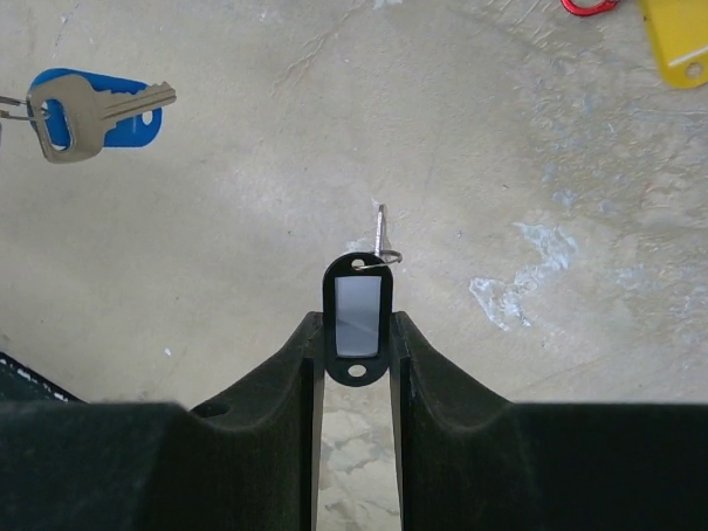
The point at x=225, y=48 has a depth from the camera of 0.234 m.
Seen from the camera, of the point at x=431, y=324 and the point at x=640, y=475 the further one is the point at x=431, y=324.
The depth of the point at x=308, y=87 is 0.228 m.
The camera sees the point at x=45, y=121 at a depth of 0.130 m.
